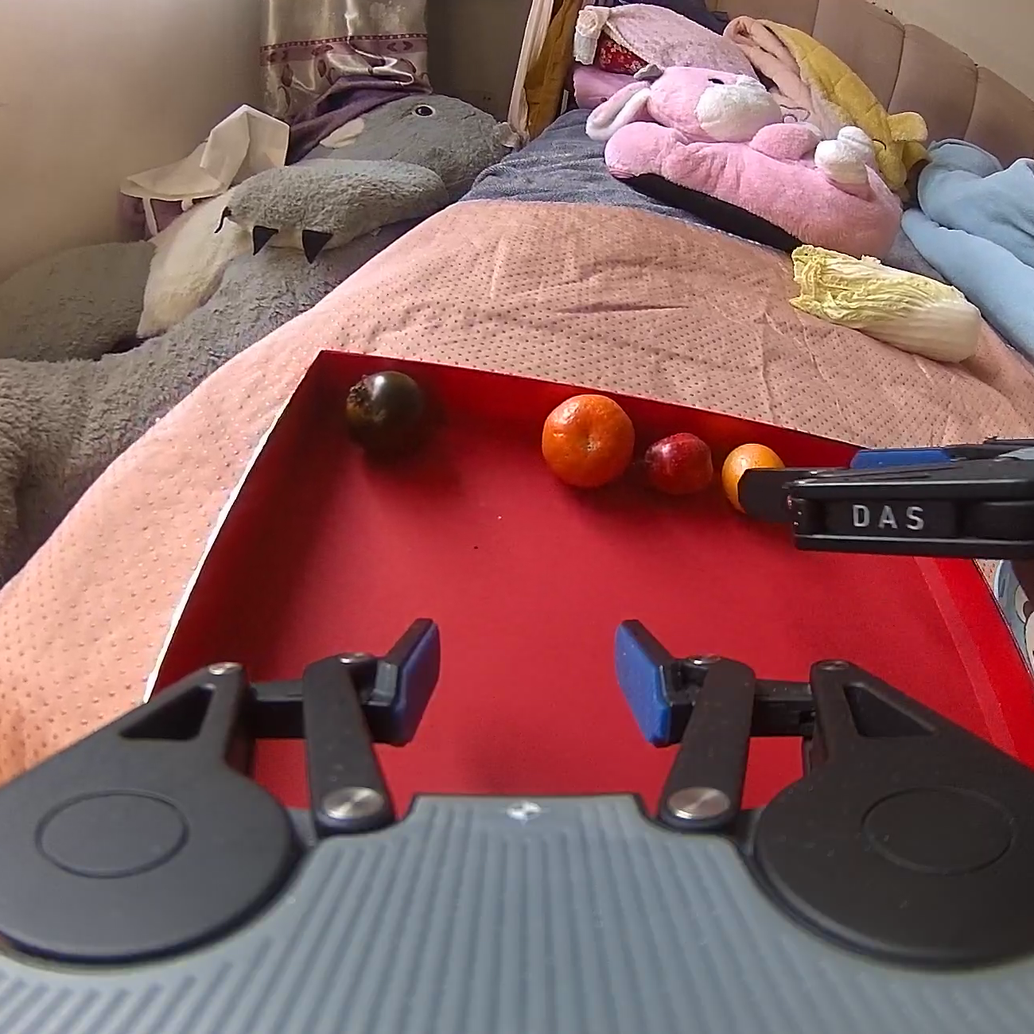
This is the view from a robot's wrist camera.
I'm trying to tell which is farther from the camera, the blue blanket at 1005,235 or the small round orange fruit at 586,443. The blue blanket
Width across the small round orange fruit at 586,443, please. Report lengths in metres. 0.040 metres
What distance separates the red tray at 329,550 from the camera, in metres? 0.217 metres
